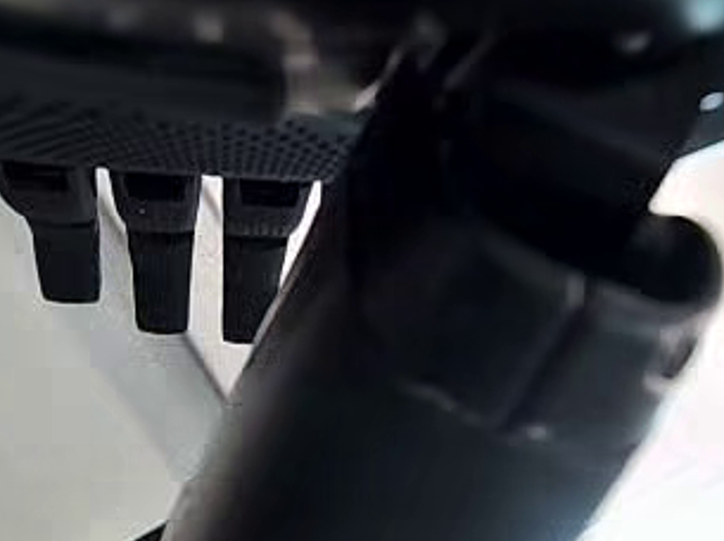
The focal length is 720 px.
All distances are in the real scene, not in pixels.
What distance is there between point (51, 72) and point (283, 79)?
0.062ft

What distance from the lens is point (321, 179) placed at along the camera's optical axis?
9.6 cm

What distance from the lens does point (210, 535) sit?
0.212 feet

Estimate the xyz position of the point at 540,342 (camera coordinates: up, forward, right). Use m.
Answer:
(-0.005, 0.053, 0.013)

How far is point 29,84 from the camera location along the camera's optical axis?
0.195 feet

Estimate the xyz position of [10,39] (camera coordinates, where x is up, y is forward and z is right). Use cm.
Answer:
(1.7, 5.4, -2.7)

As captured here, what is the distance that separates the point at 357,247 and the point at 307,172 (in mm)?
35

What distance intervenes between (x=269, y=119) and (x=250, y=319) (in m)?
0.10

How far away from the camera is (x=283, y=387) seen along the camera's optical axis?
62 mm

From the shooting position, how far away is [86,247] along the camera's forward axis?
0.15 meters

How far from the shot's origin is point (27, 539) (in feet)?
1.28

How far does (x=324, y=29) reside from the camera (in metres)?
0.05

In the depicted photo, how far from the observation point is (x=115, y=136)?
83 mm

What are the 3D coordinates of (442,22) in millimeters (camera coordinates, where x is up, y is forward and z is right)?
(17, 54, 5)

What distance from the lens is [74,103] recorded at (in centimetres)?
6.4

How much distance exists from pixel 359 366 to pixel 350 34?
25 millimetres
